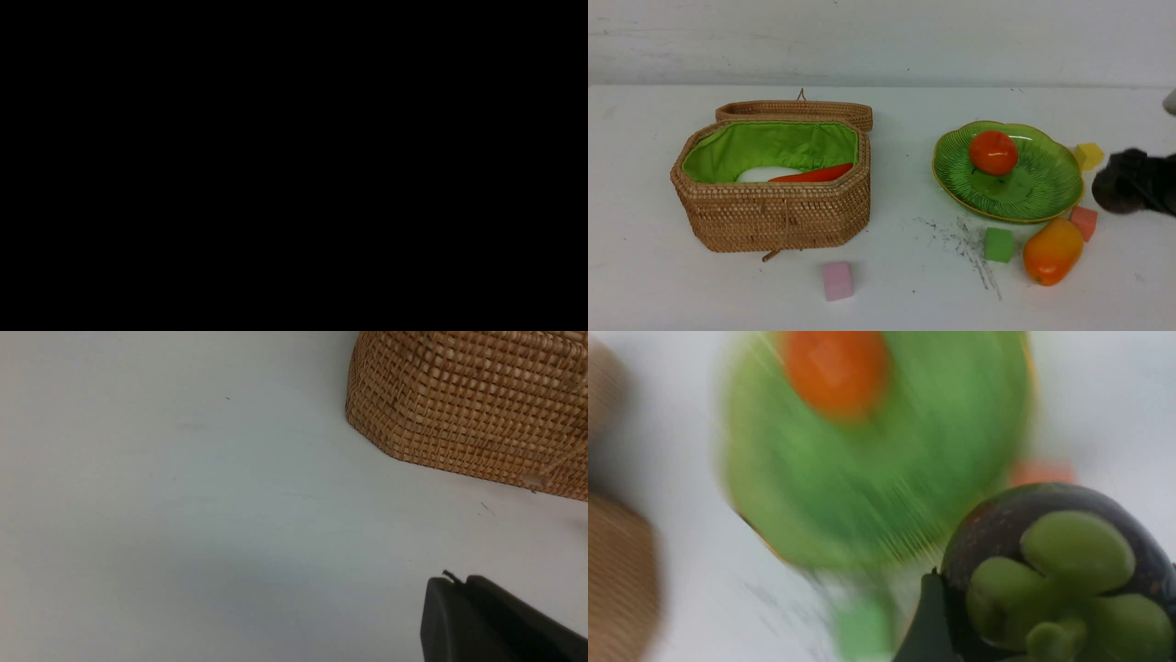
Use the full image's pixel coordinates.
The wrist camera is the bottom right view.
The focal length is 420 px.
1. Report the depth value at pixel (682,576). I need it in centimeters. Spell it out.
thirty-eight centimetres
2. Checking: how far is pixel (688,386) from my camera right now, in centimeters? Spell it out.
forty-three centimetres
3. need distance pixel (682,576) to pixel (688,386)
I need it in centimeters. Spell it out.
nineteen centimetres
